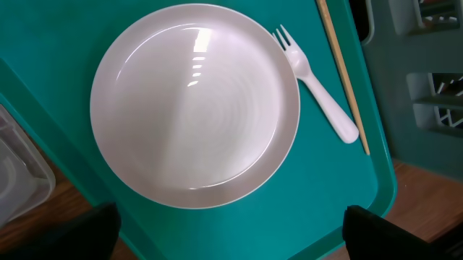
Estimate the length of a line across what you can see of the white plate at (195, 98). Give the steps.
Real span ≈ 18.3 cm
Opposite edges: (90, 106), (299, 106)
Apparent span = 299 − 90 = 209 px
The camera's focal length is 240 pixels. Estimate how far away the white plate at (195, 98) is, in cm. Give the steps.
Distance from the camera = focal length × real span / apparent span = 240 × 18.3 / 209 = 21.0 cm
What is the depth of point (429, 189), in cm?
33.8
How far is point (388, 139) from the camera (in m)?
0.277
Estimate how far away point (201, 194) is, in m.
0.241
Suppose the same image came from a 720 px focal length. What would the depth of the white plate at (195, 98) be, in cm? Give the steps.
Distance from the camera = focal length × real span / apparent span = 720 × 18.3 / 209 = 63.0 cm
